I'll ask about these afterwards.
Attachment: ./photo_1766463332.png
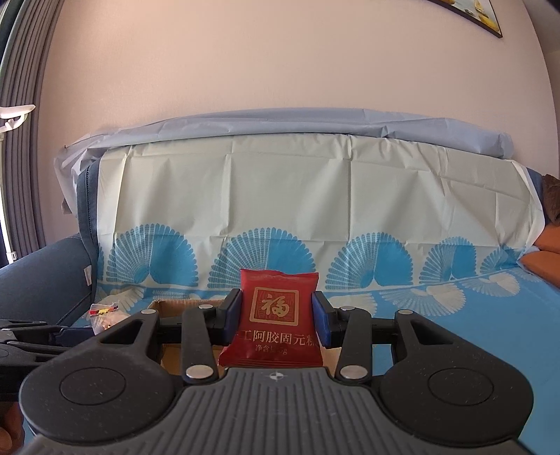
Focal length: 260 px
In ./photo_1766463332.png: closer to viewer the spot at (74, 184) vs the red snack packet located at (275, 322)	the red snack packet located at (275, 322)
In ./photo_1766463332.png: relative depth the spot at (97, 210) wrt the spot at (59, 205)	-16.3 centimetres
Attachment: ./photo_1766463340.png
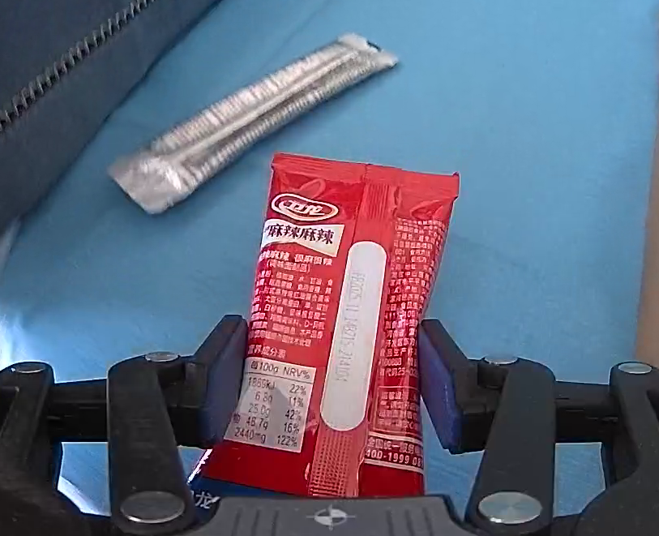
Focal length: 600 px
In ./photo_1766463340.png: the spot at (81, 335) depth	22.8 centimetres
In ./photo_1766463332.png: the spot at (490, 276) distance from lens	68.3 centimetres
